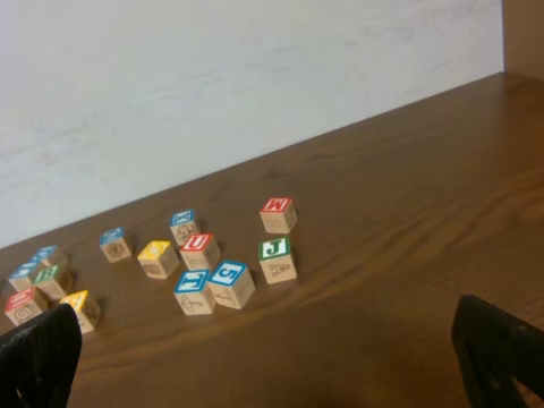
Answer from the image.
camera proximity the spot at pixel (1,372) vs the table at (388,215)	the spot at pixel (1,372)
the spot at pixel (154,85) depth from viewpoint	21.5 inches
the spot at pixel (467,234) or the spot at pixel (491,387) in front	the spot at pixel (491,387)
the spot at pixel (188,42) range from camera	20.9 inches
